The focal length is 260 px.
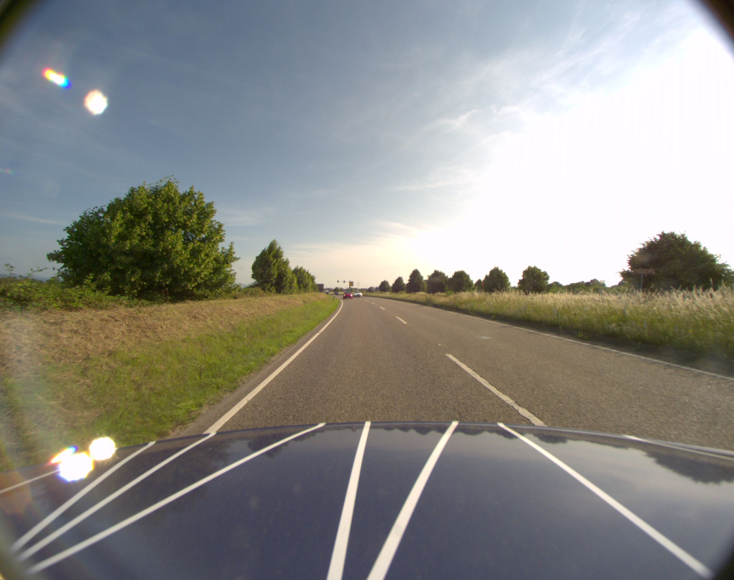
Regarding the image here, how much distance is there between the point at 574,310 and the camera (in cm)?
1003

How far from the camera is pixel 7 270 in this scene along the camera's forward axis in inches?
249

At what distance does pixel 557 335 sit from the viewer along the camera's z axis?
8174 mm

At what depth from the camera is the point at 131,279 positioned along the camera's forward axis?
865 cm

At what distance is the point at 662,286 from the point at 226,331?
104ft

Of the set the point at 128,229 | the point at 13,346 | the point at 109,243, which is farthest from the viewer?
the point at 128,229

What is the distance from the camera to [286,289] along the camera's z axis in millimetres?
24922

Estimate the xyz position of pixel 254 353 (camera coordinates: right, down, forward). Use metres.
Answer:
(-2.86, 1.52, 6.48)

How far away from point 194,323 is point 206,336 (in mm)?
577

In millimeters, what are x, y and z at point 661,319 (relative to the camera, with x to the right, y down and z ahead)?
(7481, 664, 6568)

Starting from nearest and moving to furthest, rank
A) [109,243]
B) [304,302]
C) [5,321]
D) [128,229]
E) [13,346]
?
1. [13,346]
2. [5,321]
3. [109,243]
4. [128,229]
5. [304,302]

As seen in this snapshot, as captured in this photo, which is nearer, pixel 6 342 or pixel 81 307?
pixel 6 342

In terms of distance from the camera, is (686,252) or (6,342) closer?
(6,342)

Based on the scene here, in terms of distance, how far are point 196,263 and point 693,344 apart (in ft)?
45.5

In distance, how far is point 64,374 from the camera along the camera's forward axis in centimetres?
345

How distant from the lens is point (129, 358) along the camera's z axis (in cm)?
434

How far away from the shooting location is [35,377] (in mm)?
3214

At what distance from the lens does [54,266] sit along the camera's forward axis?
8491 mm

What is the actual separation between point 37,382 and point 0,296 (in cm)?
397

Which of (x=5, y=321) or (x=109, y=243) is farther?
(x=109, y=243)

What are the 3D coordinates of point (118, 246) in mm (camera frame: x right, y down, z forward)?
(-8308, -1540, 8575)

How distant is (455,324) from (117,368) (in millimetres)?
10918

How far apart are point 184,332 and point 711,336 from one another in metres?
11.2
